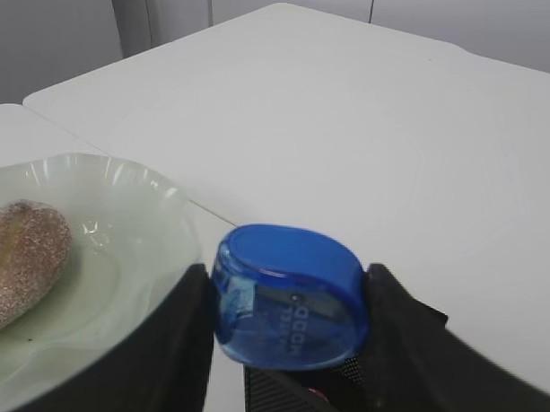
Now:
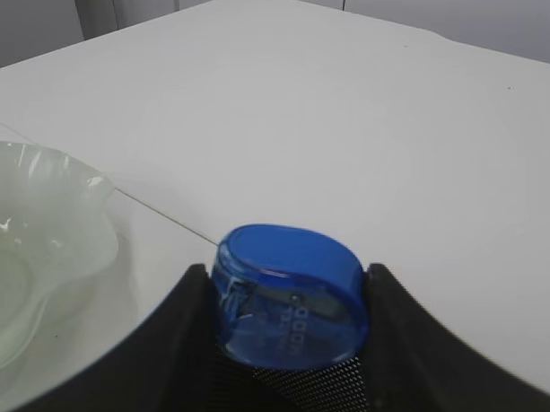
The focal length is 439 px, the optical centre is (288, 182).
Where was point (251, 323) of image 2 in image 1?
moved
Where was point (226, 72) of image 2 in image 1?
[264, 86]
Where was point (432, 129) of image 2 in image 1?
[455, 142]
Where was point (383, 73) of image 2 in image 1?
[408, 86]
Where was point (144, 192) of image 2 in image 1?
[203, 198]
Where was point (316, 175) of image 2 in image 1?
[351, 184]
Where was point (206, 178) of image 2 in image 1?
[256, 186]
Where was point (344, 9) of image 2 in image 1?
[370, 21]
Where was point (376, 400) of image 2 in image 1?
on the gripper
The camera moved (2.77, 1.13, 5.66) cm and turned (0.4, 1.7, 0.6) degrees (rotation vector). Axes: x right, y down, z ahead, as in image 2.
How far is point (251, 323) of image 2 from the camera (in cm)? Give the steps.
In image 1: it moved, so can't triangulate
Depth by eye: about 10.9 cm
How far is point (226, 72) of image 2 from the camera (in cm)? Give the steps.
In image 1: (264, 86)
Lens distortion: small
Without the rotation = (264, 86) rotated by (-0.4, -1.7, -0.6) degrees = (250, 89)
Disparity in x = 250 - 226 = 24 px
Pixels from centre = 250 - 288 = -38 px
Depth = (focal length * move right - pixels from centre * move ahead) / disparity = (439 * 2.77 - (-38) * 5.66) / 24 = (1216.03 - (-215.08)) / 24 = 1431.11 / 24 = 59.6 cm
